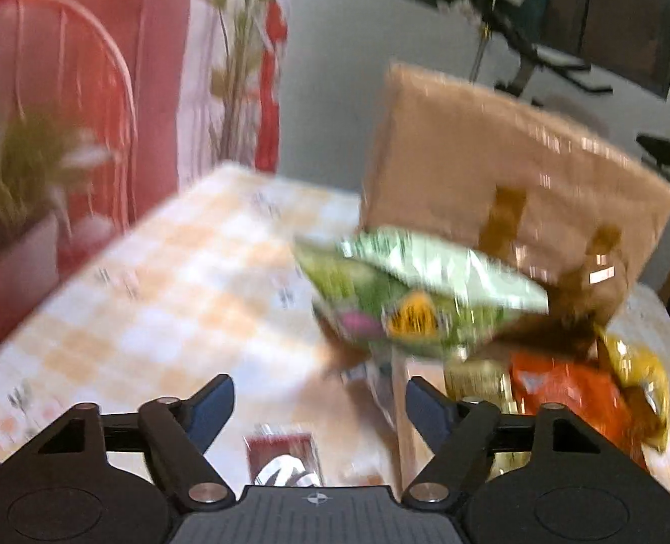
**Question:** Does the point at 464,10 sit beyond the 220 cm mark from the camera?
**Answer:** no

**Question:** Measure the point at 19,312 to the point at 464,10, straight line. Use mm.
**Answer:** 1852 mm

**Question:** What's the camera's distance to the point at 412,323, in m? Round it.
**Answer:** 0.22 m

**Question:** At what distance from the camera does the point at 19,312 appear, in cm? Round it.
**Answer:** 29 cm

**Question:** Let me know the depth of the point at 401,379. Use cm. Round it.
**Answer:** 25 cm

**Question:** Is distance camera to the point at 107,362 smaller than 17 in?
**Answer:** yes

